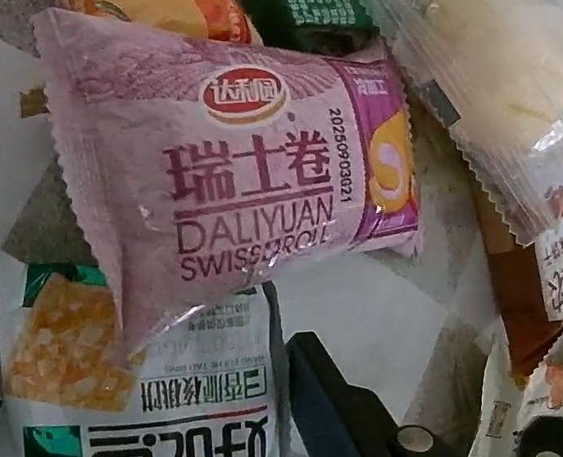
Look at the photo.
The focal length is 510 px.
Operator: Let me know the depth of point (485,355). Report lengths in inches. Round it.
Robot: 7
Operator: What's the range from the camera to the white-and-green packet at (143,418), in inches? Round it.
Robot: 4
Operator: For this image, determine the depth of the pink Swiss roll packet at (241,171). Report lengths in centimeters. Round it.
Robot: 9
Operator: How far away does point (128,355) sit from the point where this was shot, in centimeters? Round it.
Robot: 10
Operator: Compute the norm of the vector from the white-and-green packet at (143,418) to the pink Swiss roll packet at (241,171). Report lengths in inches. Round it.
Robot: 2
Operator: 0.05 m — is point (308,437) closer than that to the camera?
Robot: nope
